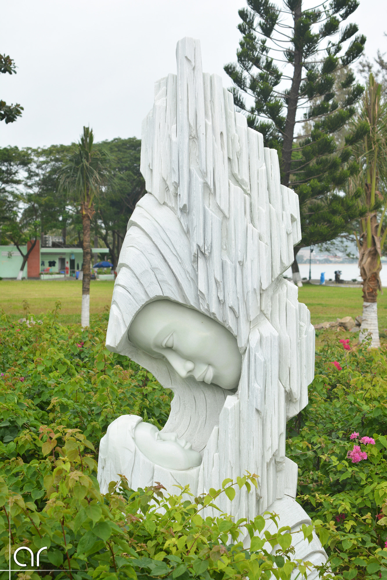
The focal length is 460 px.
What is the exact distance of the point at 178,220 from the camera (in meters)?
1.87

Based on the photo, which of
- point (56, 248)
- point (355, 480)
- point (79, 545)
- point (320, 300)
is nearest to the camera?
point (79, 545)

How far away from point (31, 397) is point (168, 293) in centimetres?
176

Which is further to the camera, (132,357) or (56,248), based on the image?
(56,248)

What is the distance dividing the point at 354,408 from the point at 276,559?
5.45ft

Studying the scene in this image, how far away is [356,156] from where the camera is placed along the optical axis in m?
9.22

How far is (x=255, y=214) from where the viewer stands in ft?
6.15

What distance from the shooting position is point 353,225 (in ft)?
85.1

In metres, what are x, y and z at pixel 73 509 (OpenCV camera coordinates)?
(-0.32, 0.58, 1.22)

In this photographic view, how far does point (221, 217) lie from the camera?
1.83 meters

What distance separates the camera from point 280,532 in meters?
1.30

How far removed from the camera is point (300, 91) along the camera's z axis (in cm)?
1034

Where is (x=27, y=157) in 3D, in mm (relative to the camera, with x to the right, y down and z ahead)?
(-9752, -7783, 27172)

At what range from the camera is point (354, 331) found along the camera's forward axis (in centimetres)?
1034

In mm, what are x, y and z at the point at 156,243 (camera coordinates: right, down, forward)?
(-150, -185, 1853)

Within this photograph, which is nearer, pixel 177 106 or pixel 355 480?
pixel 177 106

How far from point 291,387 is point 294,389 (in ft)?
0.04

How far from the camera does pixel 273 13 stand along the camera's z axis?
9.59 metres

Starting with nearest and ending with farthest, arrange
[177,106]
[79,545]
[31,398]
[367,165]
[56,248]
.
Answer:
[79,545] → [177,106] → [31,398] → [367,165] → [56,248]

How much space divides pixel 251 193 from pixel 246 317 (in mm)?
504

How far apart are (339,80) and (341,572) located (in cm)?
2567

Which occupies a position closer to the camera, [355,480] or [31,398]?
[355,480]

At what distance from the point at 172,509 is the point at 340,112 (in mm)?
9911
